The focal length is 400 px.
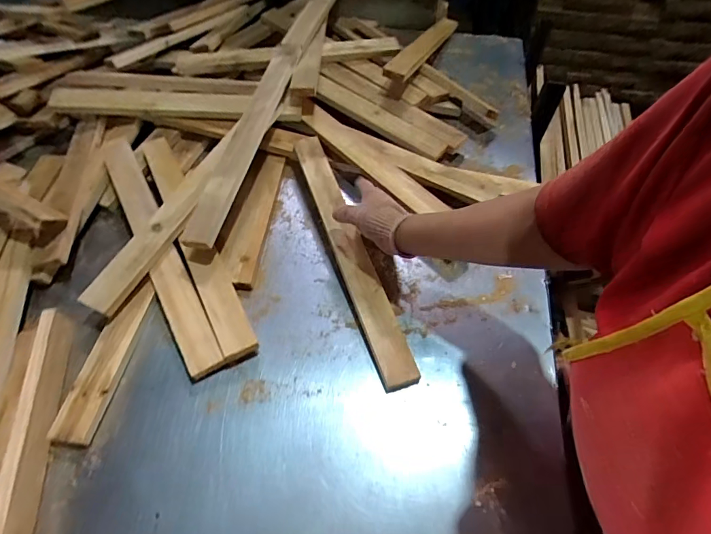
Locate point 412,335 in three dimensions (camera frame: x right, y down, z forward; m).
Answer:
(0.089, 0.106, 0.628)

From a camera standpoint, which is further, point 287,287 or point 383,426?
point 287,287

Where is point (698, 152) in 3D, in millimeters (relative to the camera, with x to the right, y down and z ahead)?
(186, -62, 219)

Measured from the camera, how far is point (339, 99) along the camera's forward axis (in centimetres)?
91.8

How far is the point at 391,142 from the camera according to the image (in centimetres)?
85.8

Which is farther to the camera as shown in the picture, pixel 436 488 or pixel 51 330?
pixel 51 330

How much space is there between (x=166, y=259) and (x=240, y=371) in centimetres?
22.8

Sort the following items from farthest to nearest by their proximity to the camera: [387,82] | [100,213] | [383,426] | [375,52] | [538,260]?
[375,52] > [387,82] > [100,213] > [383,426] > [538,260]

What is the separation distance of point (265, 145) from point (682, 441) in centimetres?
80.7

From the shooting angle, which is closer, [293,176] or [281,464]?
[281,464]

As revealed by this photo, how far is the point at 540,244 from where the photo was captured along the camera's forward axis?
0.464 meters

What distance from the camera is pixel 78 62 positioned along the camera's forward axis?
972mm

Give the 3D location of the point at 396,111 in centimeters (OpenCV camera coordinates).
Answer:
(9.3, -34.9, 90.9)

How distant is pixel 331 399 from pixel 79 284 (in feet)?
1.589

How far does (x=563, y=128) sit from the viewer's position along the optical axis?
110.6 centimetres

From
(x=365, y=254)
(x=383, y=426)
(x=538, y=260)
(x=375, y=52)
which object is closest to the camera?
(x=538, y=260)

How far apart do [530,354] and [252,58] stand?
87.0 centimetres

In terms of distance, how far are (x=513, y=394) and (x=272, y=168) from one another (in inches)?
23.80

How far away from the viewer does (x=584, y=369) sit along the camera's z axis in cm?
26.9

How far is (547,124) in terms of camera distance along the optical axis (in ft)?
3.309

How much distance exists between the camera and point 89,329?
2.083 feet

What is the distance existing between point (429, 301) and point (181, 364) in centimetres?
39.2

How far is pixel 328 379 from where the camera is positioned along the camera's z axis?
58.2 cm
